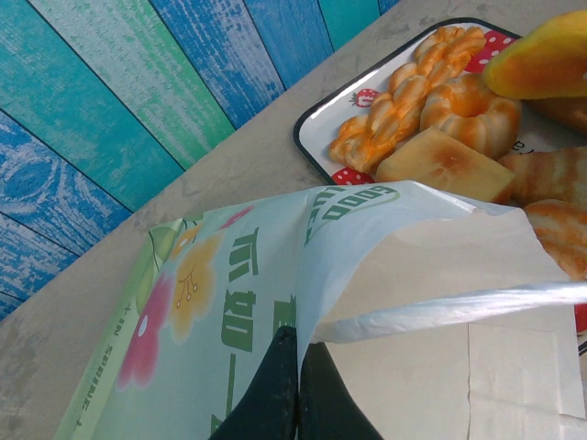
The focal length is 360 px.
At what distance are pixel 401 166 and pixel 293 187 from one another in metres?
0.136

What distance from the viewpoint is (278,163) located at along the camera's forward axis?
44.0cm

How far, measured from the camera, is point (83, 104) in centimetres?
39.9

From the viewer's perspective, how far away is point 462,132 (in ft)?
1.030

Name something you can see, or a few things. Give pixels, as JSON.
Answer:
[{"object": "bag", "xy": [229, 302]}]

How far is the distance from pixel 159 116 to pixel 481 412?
0.447 metres

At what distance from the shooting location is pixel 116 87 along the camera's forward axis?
40.8 centimetres

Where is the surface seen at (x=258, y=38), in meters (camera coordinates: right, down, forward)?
(-0.048, -0.237, 0.464)

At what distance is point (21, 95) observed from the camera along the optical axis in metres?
0.364

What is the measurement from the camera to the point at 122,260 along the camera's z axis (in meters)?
0.446

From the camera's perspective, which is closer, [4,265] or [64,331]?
[64,331]

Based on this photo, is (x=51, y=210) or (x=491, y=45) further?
(x=51, y=210)

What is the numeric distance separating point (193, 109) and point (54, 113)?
0.156 m

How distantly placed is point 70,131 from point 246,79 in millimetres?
226

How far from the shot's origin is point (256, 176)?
0.442 meters

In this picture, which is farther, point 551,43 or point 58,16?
point 58,16

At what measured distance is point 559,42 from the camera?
0.249 m

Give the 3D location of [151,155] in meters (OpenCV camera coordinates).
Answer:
(-0.191, -0.087, 0.475)
